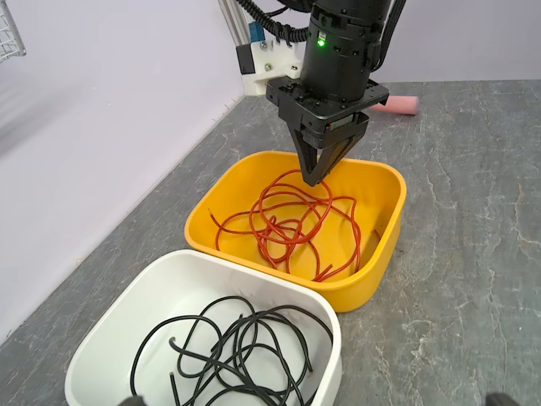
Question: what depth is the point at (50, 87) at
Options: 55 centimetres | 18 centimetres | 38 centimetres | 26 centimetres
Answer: 55 centimetres

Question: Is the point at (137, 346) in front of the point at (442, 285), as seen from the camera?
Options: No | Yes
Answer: No

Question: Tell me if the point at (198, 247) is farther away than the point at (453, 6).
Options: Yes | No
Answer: No

